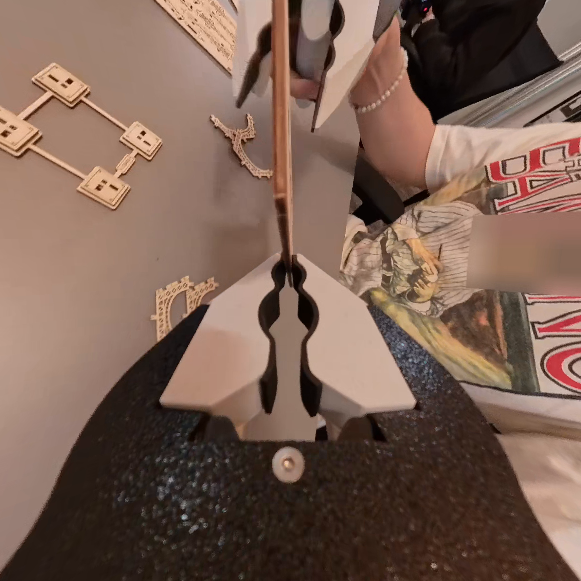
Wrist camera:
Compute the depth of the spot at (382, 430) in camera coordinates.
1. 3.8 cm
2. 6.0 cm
2
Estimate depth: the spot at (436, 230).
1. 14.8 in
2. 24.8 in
1
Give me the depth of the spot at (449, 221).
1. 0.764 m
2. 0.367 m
2
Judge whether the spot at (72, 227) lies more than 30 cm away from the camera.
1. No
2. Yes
1
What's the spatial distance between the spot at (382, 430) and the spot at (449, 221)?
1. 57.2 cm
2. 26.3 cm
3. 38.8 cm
3
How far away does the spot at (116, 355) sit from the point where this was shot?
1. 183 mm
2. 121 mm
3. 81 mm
1
